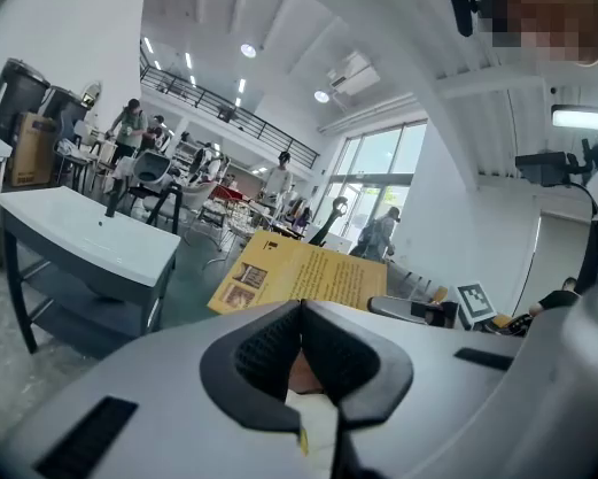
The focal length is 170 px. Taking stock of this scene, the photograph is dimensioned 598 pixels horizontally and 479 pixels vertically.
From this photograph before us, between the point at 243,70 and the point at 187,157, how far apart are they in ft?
12.512

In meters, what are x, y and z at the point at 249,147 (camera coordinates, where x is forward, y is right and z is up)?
(5.934, -1.923, 3.499)

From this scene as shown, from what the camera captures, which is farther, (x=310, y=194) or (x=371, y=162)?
(x=310, y=194)

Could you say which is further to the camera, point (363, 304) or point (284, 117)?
point (284, 117)

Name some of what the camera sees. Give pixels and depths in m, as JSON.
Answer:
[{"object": "book", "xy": [299, 275], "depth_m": 0.252}]

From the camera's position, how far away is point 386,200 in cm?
437.0

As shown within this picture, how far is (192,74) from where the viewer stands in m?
4.046

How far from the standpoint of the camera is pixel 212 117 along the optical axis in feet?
16.533

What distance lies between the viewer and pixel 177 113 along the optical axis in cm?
449.9

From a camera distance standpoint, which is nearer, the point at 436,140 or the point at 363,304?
the point at 363,304

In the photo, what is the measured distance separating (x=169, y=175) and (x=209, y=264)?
1052mm

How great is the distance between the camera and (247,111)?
17.782ft

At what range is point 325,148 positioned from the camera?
263.94 inches

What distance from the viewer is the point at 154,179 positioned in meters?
1.324

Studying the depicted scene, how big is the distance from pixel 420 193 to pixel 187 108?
7808 millimetres

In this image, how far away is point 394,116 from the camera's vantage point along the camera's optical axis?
415.4 cm

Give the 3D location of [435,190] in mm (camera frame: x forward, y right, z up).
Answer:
(2936, 2846, 956)

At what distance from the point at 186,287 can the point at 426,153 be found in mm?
5014
